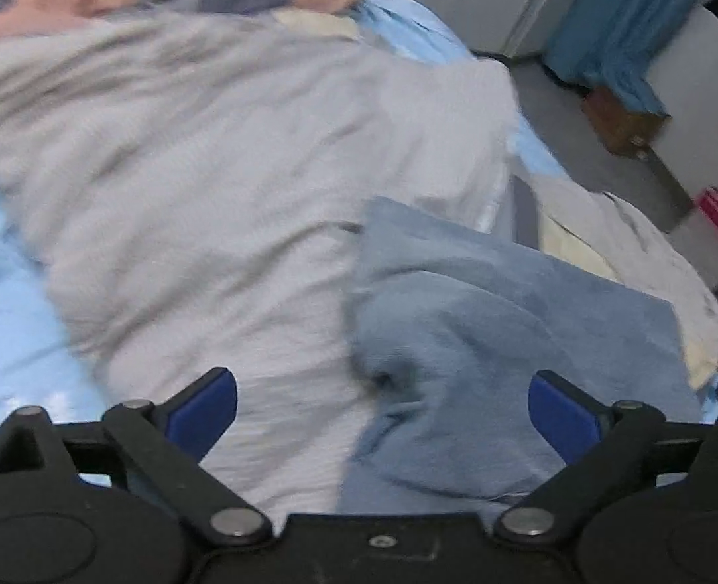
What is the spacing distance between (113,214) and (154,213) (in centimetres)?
3.8

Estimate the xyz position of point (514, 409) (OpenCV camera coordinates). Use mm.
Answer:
(100, 77, 301)

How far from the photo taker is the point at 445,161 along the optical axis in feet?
1.434

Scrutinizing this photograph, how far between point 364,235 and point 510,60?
178.7 cm

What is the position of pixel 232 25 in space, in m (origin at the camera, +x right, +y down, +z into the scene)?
(-0.149, -0.301, 0.488)

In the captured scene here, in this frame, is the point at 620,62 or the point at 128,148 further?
the point at 620,62

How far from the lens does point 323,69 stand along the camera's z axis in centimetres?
49.5

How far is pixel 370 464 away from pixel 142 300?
0.663ft

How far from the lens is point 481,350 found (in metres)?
0.300

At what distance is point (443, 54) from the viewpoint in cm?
80.0

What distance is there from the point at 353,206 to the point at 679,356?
1.106 ft

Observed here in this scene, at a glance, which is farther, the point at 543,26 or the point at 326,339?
the point at 543,26

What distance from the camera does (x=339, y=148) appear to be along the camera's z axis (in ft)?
1.346

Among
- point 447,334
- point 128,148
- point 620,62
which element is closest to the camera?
point 447,334

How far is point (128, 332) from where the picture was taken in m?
0.341

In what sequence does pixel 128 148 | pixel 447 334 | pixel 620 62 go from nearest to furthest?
pixel 447 334, pixel 128 148, pixel 620 62

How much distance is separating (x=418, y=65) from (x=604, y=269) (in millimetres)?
353

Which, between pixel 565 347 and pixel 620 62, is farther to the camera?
pixel 620 62

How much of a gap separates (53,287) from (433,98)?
44.6 centimetres

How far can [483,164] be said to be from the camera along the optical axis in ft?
1.430

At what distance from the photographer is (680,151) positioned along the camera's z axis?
1.638 meters

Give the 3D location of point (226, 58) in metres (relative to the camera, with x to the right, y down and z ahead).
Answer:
(-0.142, -0.242, 0.458)

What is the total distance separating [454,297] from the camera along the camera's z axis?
308 millimetres
